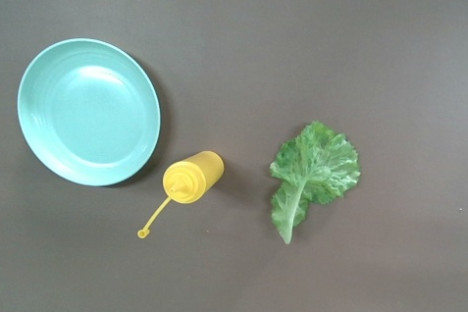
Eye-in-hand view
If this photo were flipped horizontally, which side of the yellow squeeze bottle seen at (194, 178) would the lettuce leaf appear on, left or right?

Left.

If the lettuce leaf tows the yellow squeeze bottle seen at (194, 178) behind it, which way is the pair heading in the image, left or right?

Right.

